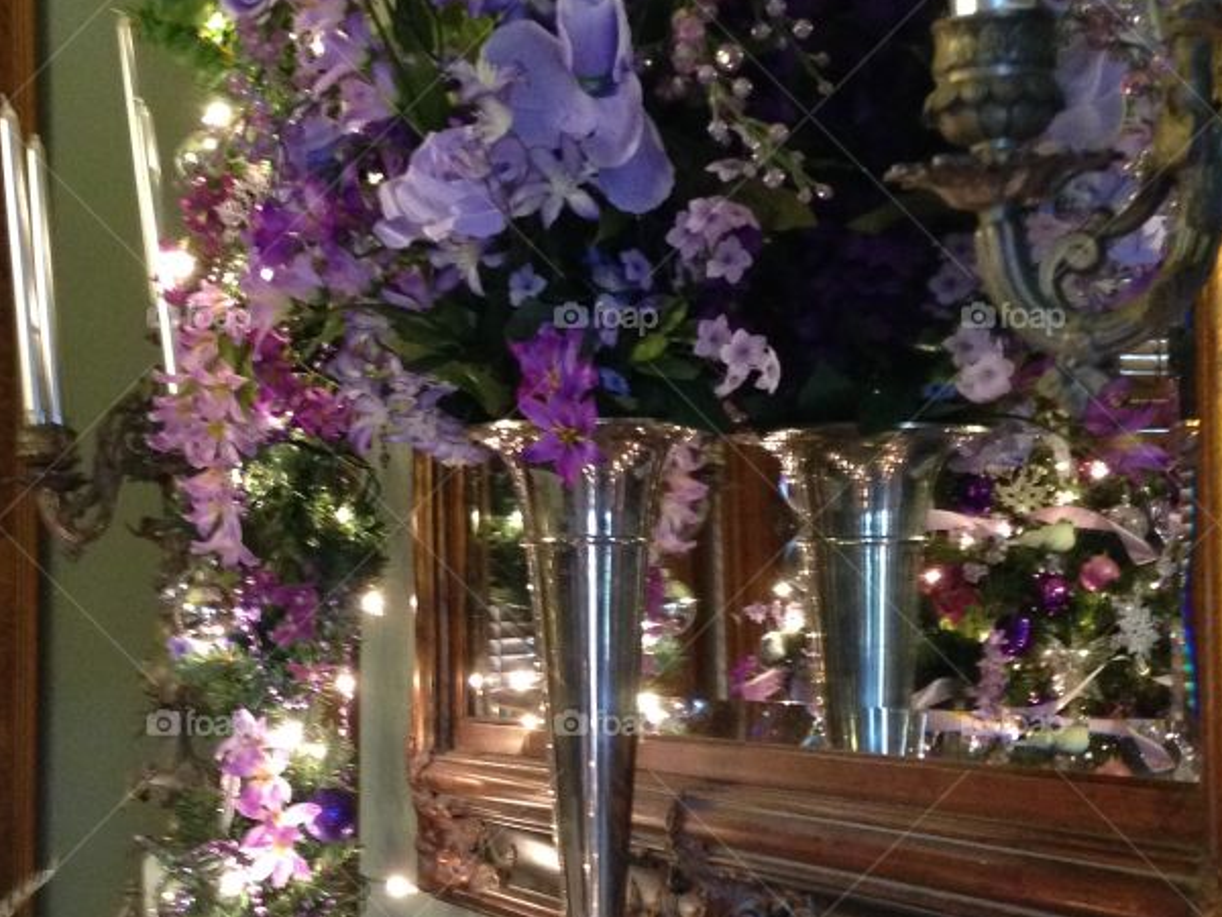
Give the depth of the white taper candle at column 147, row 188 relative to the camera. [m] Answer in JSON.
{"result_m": 2.49}
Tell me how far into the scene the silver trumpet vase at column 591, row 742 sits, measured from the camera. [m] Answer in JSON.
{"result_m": 1.74}
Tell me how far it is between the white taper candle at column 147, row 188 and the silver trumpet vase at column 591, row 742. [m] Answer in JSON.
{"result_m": 0.91}
